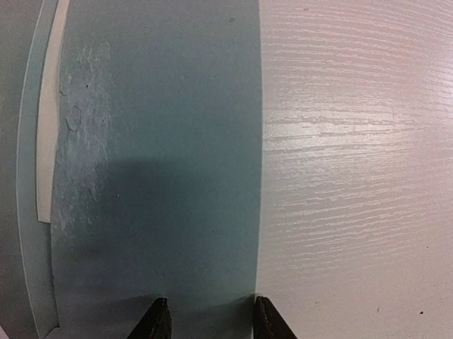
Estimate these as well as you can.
1. Approach-axis distance from fingertips to the cream strip @ [48, 129], please. No need to be exact. Reply in plain English.
I'd say 28 millimetres.
2. To center the gripper on the cream strip @ [48, 129], go left or right? Reply in plain English.
It's left for the cream strip @ [48, 129].
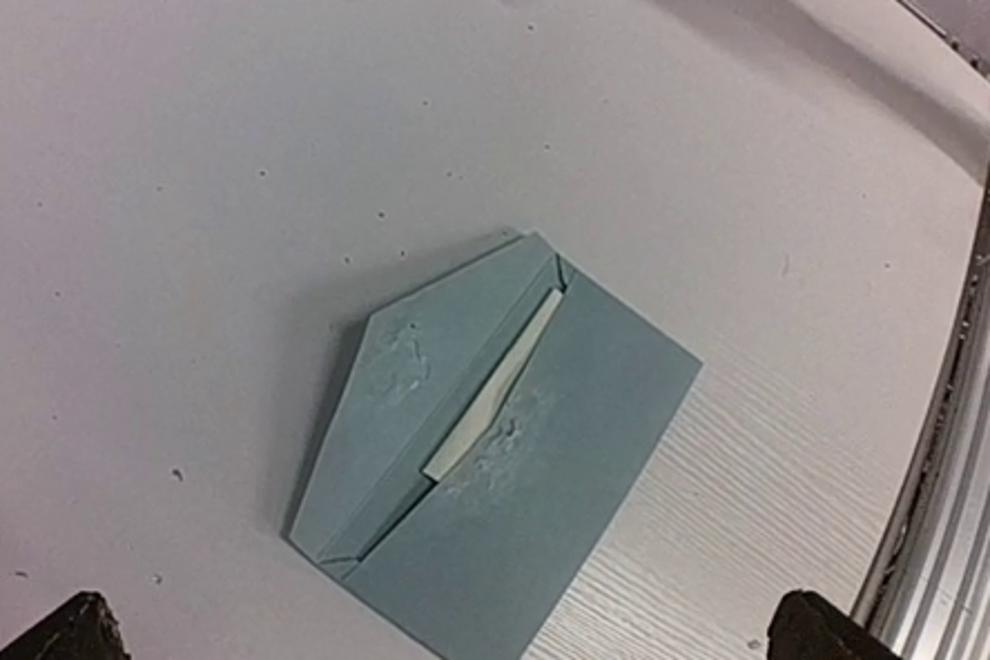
3. Approach-axis distance from fingertips to the envelope @ [529, 482], please. No need to be exact. Reply in plain English.
I'd say 233 millimetres.
4. To center the gripper on the envelope @ [529, 482], go left or right? Reply in plain English.
It's right for the envelope @ [529, 482].
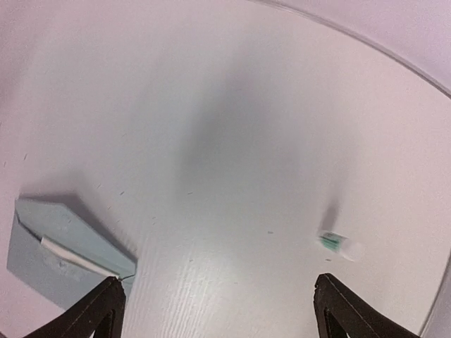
5. Approach-axis distance from fingertips to the small tube @ [339, 245], please. No need to be exact. Reply in plain English.
I'd say 104 millimetres.
6. To center the gripper on the small tube @ [339, 245], go left or right? Reply in plain English.
It's right for the small tube @ [339, 245].
